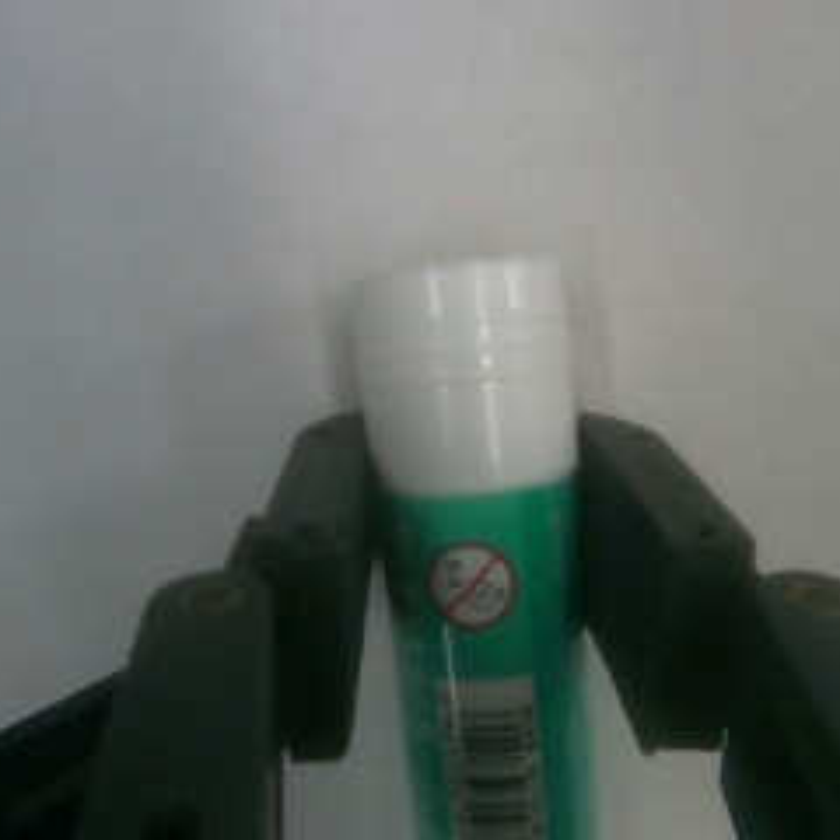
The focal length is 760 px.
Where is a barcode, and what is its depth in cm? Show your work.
Location: (484, 708)
Opposite edges: (447, 764), (538, 757)
Size in the image = √((538 - 447)² + (764 - 757)²) = 91 px
Physical size ≈ 1.1 cm
Depth = focal length · physical size / size in the image = 760 · 1.1 / 91 = 9.2 cm
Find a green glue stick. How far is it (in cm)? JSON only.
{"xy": [460, 323], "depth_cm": 8.4}
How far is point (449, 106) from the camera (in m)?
0.105
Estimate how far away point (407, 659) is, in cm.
9.6
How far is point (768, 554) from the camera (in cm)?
11.5
